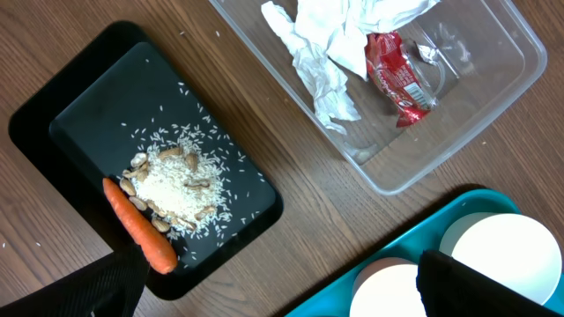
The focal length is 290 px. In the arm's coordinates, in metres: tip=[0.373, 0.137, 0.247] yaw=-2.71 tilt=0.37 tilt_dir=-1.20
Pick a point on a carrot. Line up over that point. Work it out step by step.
Carrot: at (139, 224)
Going straight down, the gripper lands at: (278, 168)
Error right in the picture: about -0.160 m
Error up in the picture: about -0.065 m
Picture right, in the arm's axes = (cos(yaw), sin(yaw)) = (cos(-2.71), sin(-2.71)) = (-0.908, -0.418)
Picture up, in the arm's axes = (-sin(yaw), cos(yaw)) = (0.418, -0.908)
Move = error right * picture right + error up * picture up = -0.160 * (-0.908, -0.418) + (-0.065) * (0.418, -0.908) = (0.118, 0.126) m
New position = tip + move = (0.373, 0.137) + (0.118, 0.126) = (0.491, 0.263) m
Distance to move = sqrt(0.118^2 + 0.126^2) = 0.173 m
Lined up to begin with (within 0.02 m)? 0.173 >= 0.02, so no
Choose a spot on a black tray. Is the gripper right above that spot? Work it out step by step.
Black tray: at (97, 114)
Going straight down, the gripper lands at: (278, 168)
Error right in the picture: about -0.213 m
Error up in the picture: about 0.062 m
Picture right, in the arm's axes = (cos(yaw), sin(yaw)) = (cos(-2.71), sin(-2.71)) = (-0.908, -0.418)
Picture up, in the arm's axes = (-sin(yaw), cos(yaw)) = (0.418, -0.908)
Move = error right * picture right + error up * picture up = -0.213 * (-0.908, -0.418) + 0.062 * (0.418, -0.908) = (0.219, 0.033) m
New position = tip + move = (0.373, 0.137) + (0.219, 0.033) = (0.592, 0.170) m
Distance to move = sqrt(0.219^2 + 0.033^2) = 0.221 m
Lined up (within 0.02 m)? 0.221 >= 0.02, so no
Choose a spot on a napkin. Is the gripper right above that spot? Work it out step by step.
Napkin: at (326, 53)
Going straight down, the gripper lands at: (278, 168)
Error right in the picture: about 0.049 m
Error up in the picture: about 0.125 m
Picture right, in the arm's axes = (cos(yaw), sin(yaw)) = (cos(-2.71), sin(-2.71)) = (-0.908, -0.418)
Picture up, in the arm's axes = (-sin(yaw), cos(yaw)) = (0.418, -0.908)
Move = error right * picture right + error up * picture up = 0.049 * (-0.908, -0.418) + 0.125 * (0.418, -0.908) = (0.008, -0.134) m
New position = tip + move = (0.373, 0.137) + (0.008, -0.134) = (0.381, 0.003) m
Distance to move = sqrt(0.008^2 + (-0.134)^2) = 0.134 m
Lined up (within 0.02 m)? 0.134 >= 0.02, so no
